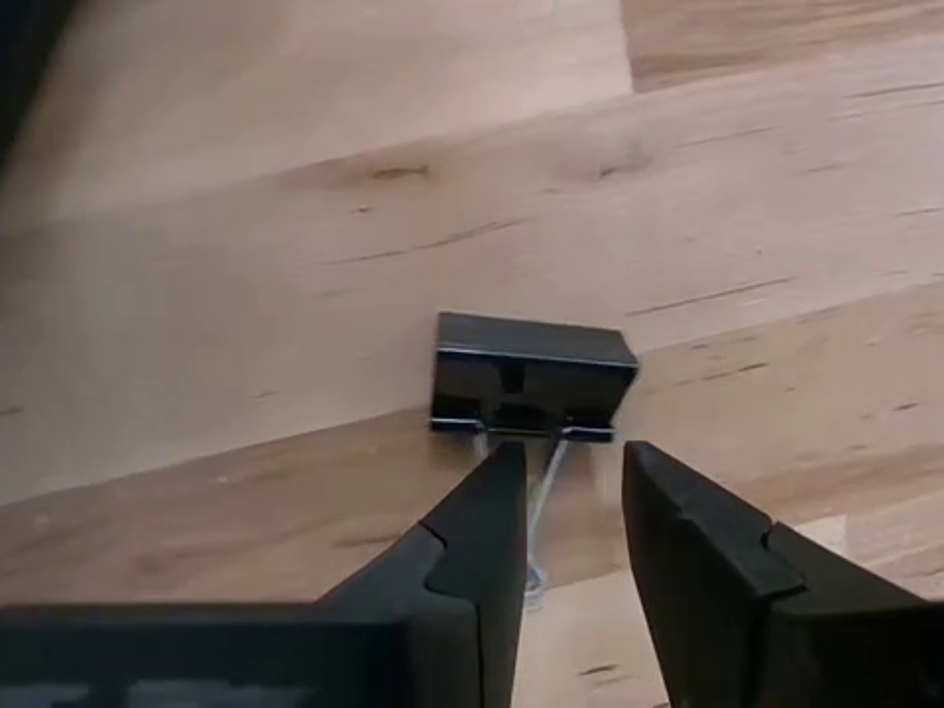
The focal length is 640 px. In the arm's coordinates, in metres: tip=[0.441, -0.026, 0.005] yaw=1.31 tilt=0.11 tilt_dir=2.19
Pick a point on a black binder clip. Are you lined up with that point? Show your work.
Black binder clip: at (531, 374)
Spot straight below the gripper: (580, 452)
Offset right in the image ≈ -0.009 m
Offset up in the image ≈ 0.016 m
Image right, in the arm's axes = (cos(yaw), sin(yaw)) = (cos(1.31), sin(1.31)) = (0.258, 0.966)
Image up, in the arm's axes = (-sin(yaw), cos(yaw)) = (-0.966, 0.258)
Move = offset right * image right + offset up * image up = -0.009 * (0.258, 0.966) + 0.016 * (-0.966, 0.258) = (-0.018, -0.005) m
Target = tip + move = (0.441, -0.026) + (-0.018, -0.005) = (0.423, -0.031) m
Length of the move = sqrt((-0.018)^2 + (-0.005)^2) = 0.019 m
Lined up (within 0.02 m)? 0.019 < 0.02, so yes
